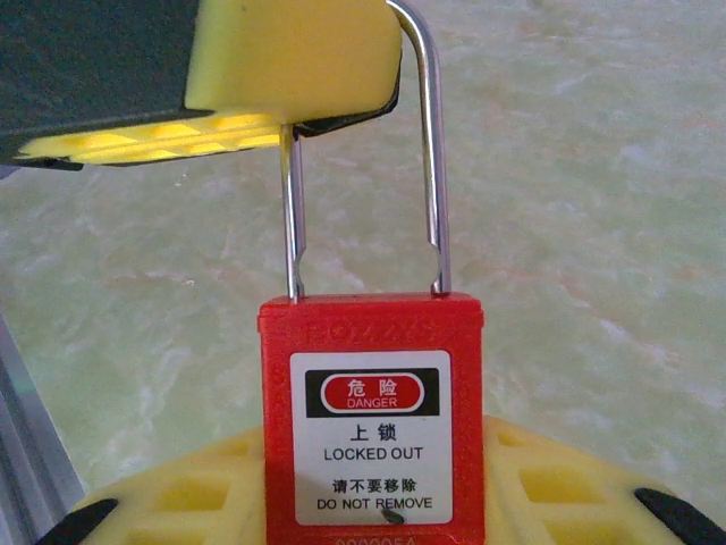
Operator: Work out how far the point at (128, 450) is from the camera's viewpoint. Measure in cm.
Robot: 24.7
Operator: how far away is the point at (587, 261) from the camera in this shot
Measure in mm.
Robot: 266
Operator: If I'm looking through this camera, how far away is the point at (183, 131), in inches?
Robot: 2.8
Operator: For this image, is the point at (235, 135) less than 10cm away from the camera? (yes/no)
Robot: yes
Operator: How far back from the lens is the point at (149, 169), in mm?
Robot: 413
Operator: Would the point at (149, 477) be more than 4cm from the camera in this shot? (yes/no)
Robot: yes
